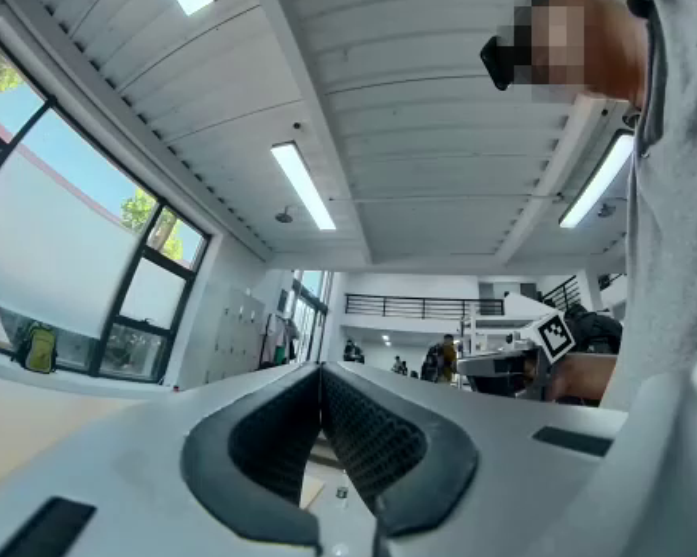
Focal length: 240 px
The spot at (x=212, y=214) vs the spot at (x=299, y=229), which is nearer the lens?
the spot at (x=212, y=214)
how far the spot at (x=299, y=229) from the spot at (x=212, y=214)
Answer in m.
approx. 1.26 m
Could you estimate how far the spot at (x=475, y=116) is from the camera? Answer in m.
approx. 1.48 m
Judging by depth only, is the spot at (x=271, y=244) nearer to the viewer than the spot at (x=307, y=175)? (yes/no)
no
